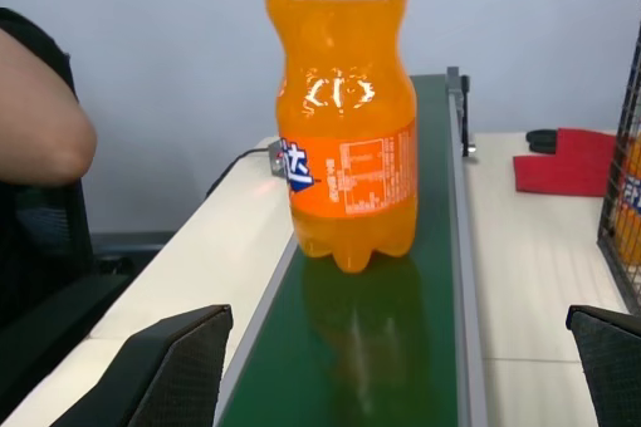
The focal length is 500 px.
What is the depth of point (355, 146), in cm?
21.6
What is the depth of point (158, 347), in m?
0.07
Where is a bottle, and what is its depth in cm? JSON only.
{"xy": [343, 141], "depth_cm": 21.6}
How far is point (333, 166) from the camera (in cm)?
22.1
